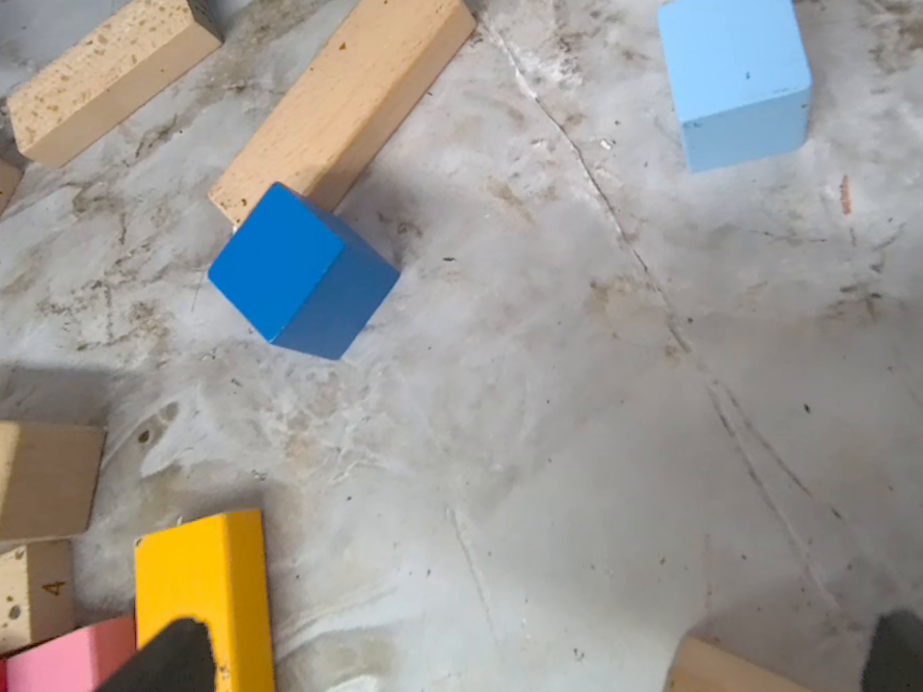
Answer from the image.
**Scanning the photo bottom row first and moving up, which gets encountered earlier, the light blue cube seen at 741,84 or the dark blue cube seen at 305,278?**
The dark blue cube

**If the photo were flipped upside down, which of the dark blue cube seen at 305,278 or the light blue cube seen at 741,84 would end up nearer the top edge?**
The dark blue cube

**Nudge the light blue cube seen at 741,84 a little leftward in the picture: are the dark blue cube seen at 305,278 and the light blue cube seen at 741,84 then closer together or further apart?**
Closer together

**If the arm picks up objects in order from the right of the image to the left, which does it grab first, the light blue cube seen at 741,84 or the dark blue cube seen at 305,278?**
The light blue cube

